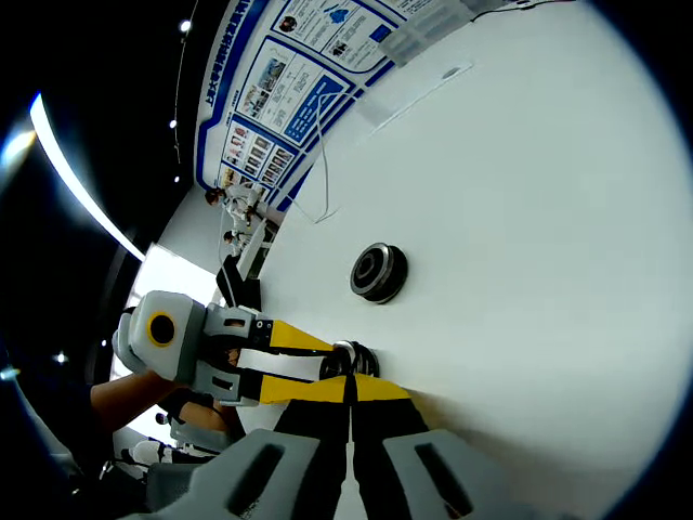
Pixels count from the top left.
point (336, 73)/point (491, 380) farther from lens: point (336, 73)
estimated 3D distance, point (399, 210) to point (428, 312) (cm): 10.9
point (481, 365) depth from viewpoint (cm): 8.4
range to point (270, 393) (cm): 12.6
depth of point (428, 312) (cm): 12.5
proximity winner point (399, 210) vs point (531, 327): point (531, 327)
